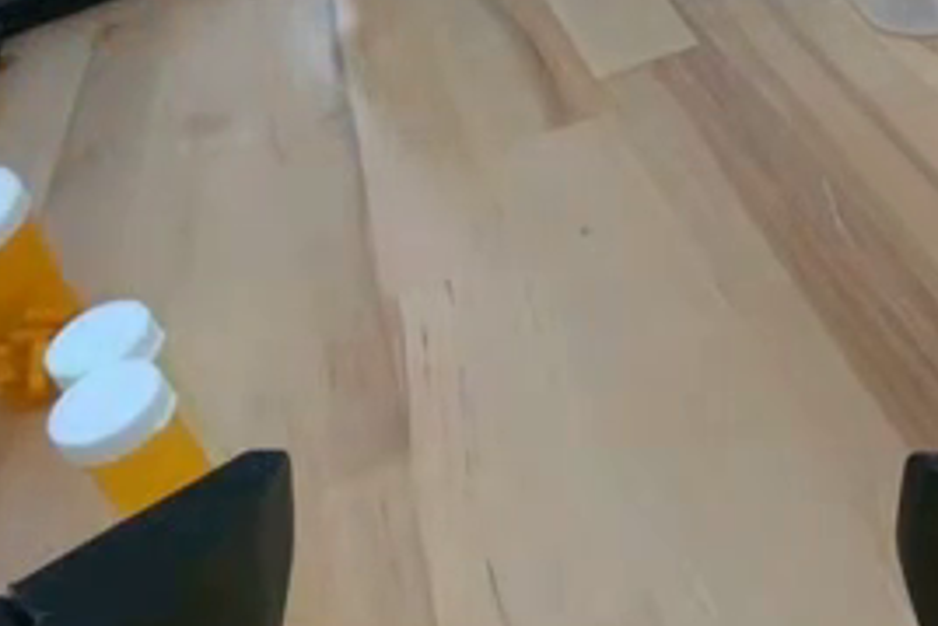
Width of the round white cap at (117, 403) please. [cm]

2.5 cm

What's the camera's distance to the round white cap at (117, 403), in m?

0.243 m

